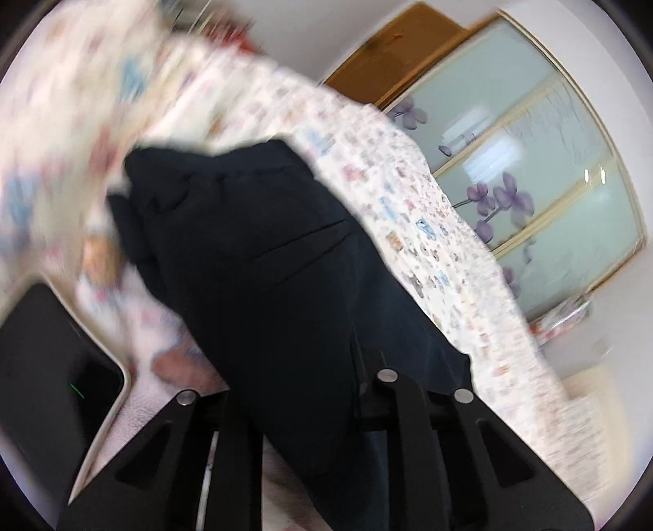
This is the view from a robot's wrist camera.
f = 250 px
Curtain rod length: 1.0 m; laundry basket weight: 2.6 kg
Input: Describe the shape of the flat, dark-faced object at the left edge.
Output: It is a rectangle with rounded corners.
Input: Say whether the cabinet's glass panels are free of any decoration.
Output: No, they are decorated with purple flowers.
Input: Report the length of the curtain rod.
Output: 1.0 m
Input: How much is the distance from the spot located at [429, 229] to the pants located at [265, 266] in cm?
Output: 47.6
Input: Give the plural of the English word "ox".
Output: Oxen
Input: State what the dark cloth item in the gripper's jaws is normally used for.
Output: Wearing on the body
